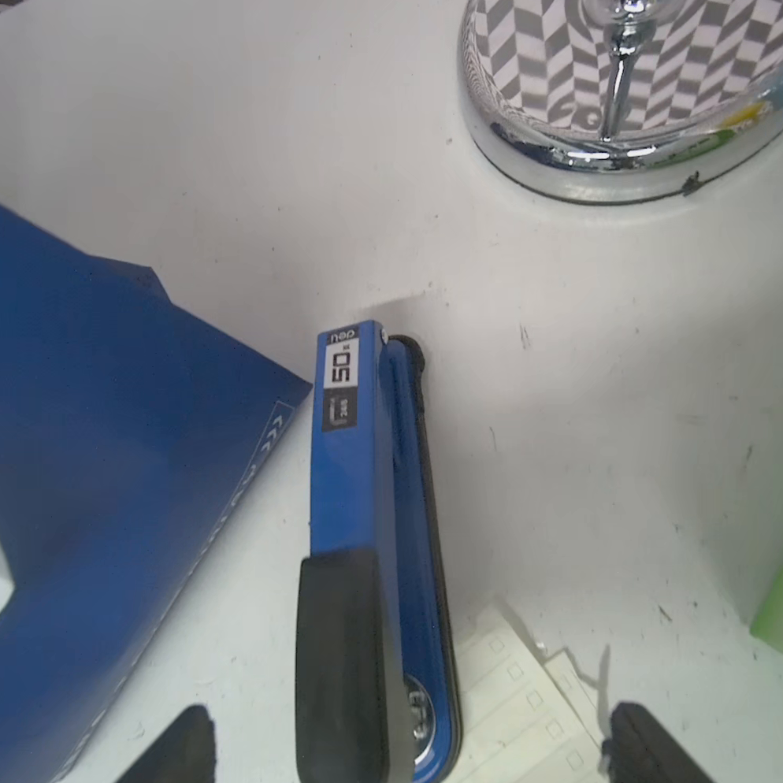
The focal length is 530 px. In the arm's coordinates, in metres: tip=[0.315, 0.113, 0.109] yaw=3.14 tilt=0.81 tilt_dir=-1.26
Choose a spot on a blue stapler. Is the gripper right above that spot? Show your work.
Blue stapler: at (370, 508)
Spot straight below the gripper: (479, 667)
Error right in the picture ≈ -0.022 m
Error up in the picture ≈ 0.045 m
Picture right, in the arm's axes = (cos(yaw), sin(yaw)) = (cos(3.14), sin(3.14)) = (-1.000, 0.002)
Picture up, in the arm's axes = (-sin(yaw), cos(yaw)) = (-0.002, -1.000)
Move = error right × picture right + error up × picture up = -0.022 × (-1.000, 0.002) + 0.045 × (-0.002, -1.000) = (0.022, -0.045) m
Target = tip + move = (0.315, 0.113) + (0.022, -0.045) = (0.337, 0.068) m
Length of the move = √(0.022² + (-0.045)²) = 0.050 m
Lined up (within 0.02 m)? 0.050 ≥ 0.02, so no
